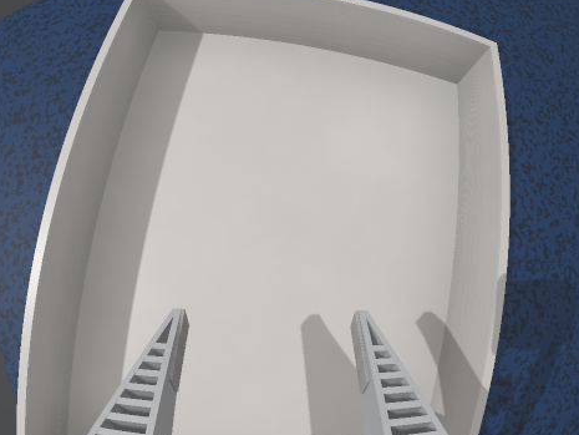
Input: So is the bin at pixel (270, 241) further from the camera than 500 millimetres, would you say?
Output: nope
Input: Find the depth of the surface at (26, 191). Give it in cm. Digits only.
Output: 20.9
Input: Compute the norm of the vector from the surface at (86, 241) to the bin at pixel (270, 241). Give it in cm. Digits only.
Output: 11.2
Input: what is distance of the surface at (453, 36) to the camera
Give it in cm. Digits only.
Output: 19.9
